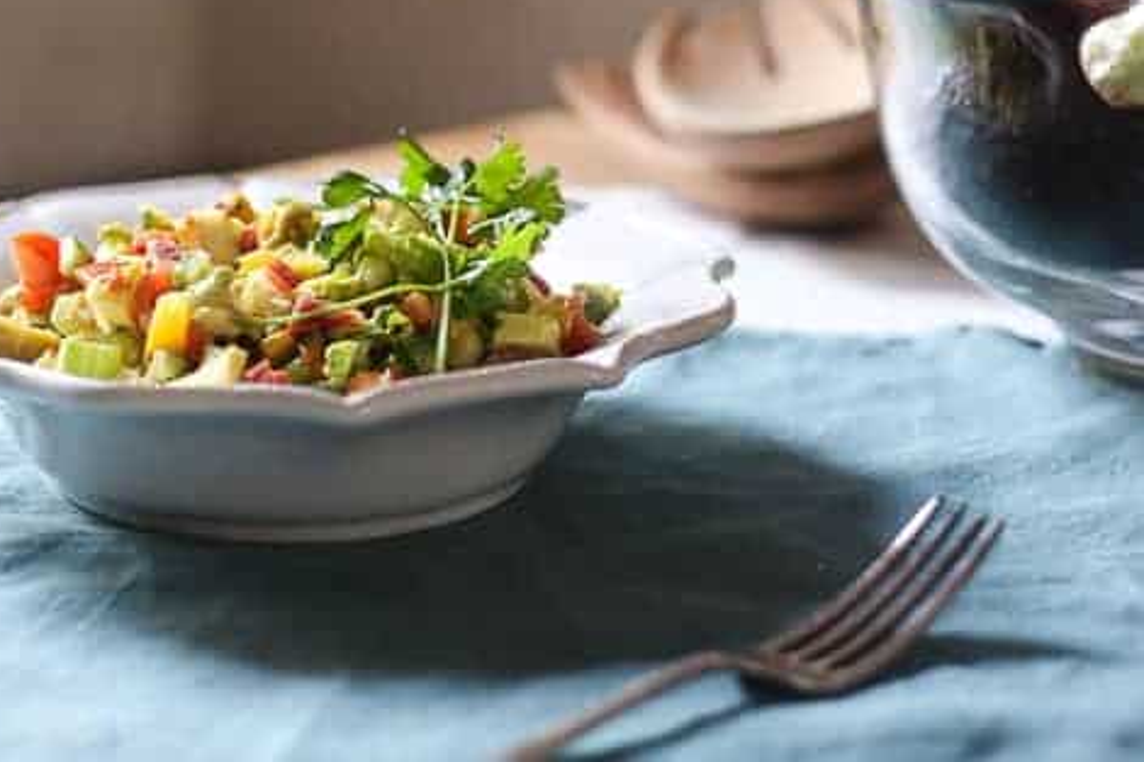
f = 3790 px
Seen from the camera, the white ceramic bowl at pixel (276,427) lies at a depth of 90 centimetres.
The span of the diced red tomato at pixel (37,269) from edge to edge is 1 centimetre.
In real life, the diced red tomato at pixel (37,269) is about 2 centimetres long.
